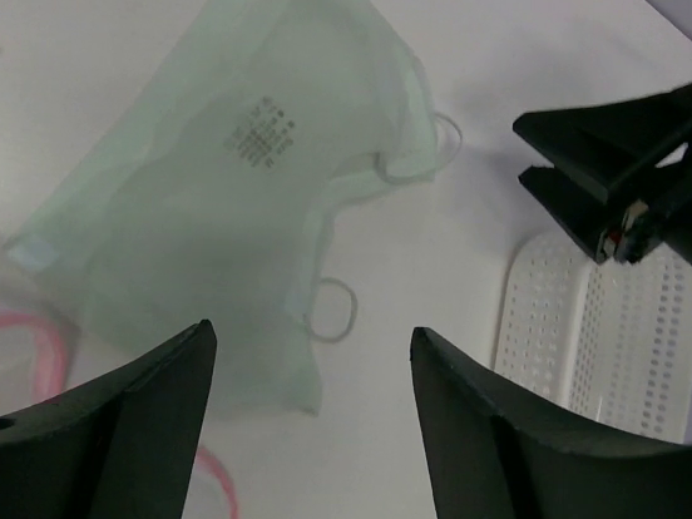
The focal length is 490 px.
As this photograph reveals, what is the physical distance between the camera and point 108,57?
250 millimetres

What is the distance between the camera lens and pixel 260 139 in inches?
11.88

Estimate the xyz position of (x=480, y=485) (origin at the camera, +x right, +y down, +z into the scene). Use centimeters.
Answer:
(2.3, 3.8, 8.2)

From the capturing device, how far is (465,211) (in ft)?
1.359

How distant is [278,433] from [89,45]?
25.4cm

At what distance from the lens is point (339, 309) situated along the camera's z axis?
0.348 m

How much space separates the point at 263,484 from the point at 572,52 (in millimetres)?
471

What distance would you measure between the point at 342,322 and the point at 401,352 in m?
0.065

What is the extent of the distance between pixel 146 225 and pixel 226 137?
7.0cm

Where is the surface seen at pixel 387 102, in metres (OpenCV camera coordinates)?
(0.030, -0.112, 0.356)

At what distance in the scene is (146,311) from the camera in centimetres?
27.0

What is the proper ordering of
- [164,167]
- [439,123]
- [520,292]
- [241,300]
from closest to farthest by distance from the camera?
1. [164,167]
2. [241,300]
3. [439,123]
4. [520,292]

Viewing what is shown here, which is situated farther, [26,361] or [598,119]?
[598,119]

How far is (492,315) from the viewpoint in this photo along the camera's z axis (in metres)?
0.447

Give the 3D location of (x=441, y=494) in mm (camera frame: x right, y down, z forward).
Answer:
(22, 54, 110)

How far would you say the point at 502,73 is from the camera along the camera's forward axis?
0.424 m

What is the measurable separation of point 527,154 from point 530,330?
0.522ft

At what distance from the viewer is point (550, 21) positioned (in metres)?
0.456

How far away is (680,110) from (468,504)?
0.863 ft

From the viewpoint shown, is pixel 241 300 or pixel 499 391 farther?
pixel 241 300

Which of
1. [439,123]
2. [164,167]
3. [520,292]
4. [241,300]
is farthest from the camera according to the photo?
[520,292]

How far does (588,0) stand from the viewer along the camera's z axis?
0.486 metres

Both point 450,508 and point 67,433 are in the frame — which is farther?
point 450,508
